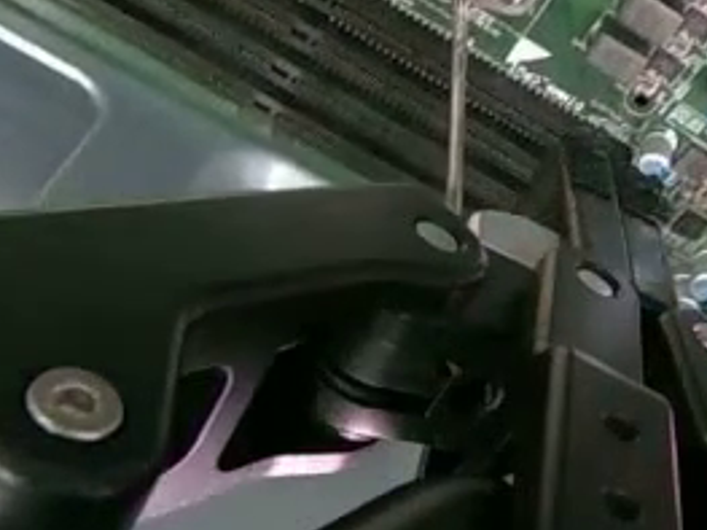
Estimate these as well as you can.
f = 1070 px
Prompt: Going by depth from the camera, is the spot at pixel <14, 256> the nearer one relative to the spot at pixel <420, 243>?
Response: Yes

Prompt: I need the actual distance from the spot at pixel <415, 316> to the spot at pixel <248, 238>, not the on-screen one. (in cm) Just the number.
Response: 1.9

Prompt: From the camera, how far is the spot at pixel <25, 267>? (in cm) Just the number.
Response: 8.4

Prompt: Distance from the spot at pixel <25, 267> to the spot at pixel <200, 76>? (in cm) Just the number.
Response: 14.6

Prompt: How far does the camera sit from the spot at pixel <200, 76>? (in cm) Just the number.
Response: 22.5

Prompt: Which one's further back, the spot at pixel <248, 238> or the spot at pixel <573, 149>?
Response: spot at pixel <573, 149>

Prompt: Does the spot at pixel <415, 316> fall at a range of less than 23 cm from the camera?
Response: Yes

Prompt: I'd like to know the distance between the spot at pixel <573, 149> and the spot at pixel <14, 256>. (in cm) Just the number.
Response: 9.2

